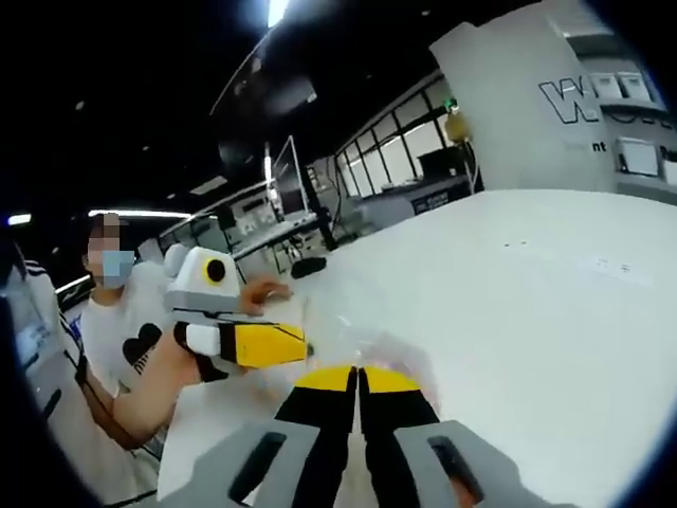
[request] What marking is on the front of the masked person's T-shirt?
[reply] A black heart shape
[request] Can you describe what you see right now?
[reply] I see a white table in a dark-ceilinged room, with my yellow-tipped gripper in front, another yellow-and-white gripper device to the left, and a masked person in a white T-shirt beside it.
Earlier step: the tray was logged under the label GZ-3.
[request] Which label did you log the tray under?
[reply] I logged the tray under the label GZ-3.
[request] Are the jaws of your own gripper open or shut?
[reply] They are shut, with the tips meeting in the middle.
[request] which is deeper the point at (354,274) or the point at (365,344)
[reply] the point at (354,274)
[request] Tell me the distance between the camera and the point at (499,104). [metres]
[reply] 1.40 meters
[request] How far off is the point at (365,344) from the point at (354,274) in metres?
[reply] 0.23 meters
